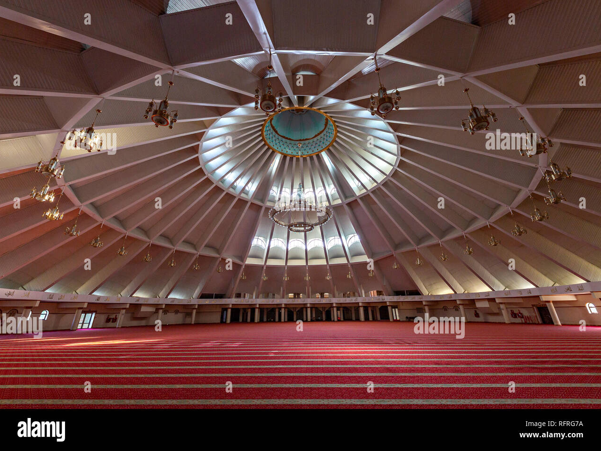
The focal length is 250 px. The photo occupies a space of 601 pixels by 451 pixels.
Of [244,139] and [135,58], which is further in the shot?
[244,139]

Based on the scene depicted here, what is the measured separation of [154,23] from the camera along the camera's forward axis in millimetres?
5877

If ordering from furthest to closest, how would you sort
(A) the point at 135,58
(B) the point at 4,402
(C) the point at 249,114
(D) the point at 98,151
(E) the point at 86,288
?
(E) the point at 86,288, (C) the point at 249,114, (D) the point at 98,151, (A) the point at 135,58, (B) the point at 4,402

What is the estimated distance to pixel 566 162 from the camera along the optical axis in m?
9.78

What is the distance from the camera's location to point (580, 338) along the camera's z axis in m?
8.84

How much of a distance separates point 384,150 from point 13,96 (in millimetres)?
14889

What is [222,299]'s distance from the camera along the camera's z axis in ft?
80.8

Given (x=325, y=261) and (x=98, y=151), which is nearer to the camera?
(x=98, y=151)

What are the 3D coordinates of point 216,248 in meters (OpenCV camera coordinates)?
(-7.62, 2.12, 22.61)

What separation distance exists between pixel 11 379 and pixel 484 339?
1189cm

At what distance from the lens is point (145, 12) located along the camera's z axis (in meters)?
5.74

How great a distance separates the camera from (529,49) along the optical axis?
5.62 metres

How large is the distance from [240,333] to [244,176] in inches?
423

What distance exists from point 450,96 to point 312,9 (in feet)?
17.9

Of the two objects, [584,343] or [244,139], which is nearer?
[584,343]

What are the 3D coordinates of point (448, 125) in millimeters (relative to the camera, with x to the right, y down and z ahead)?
(5444, -3694, 9284)

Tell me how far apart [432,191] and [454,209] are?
2.48 m

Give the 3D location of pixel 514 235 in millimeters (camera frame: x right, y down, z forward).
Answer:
(10062, 462, 11827)

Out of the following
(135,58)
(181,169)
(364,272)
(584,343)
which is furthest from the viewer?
(364,272)

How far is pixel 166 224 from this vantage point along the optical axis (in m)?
17.4

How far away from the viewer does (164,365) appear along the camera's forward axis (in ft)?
16.1

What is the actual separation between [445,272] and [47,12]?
2480 cm

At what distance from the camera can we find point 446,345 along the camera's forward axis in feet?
23.6
